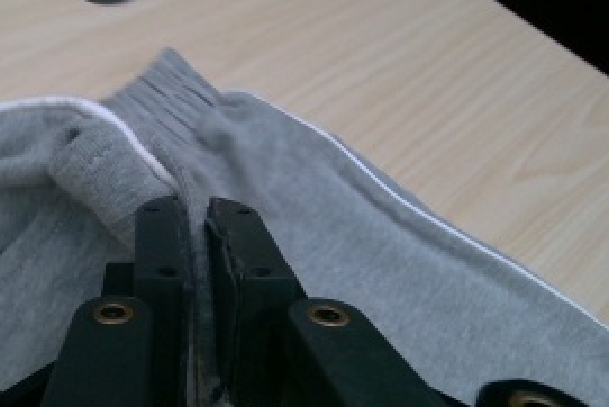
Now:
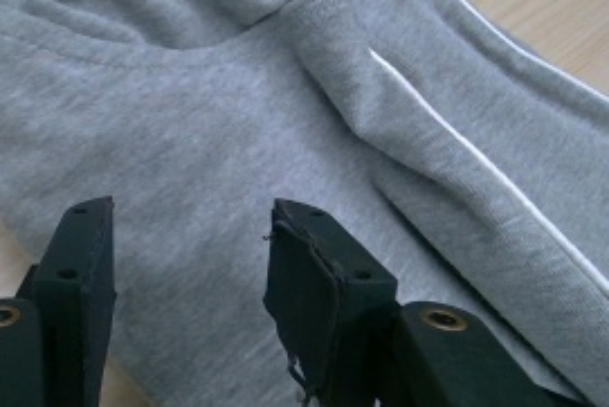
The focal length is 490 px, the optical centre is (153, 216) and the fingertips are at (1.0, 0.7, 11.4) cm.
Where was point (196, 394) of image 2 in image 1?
out of view
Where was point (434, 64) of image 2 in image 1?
[330, 218]
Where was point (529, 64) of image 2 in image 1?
[411, 214]
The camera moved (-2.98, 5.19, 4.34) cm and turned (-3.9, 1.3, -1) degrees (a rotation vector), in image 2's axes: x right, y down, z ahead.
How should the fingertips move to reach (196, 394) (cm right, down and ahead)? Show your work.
Match in image 1: out of view, so can't triangulate
Depth by eye ≈ 10.9 cm
Right of the camera = (x - centre x) × depth / focal length = (196 - 153) × 10.9 / 490 = 1.0 cm
Down from the camera = (y - centre y) × depth / focal length = (394 - 216) × 10.9 / 490 = 4.0 cm
From the fingertips = (right, down, depth) - fingertips = (1.0, 4.0, 10.9) - (1.0, 0.7, 11.4) = (0.0, 3.3, -0.5) cm
Between the fingers? no
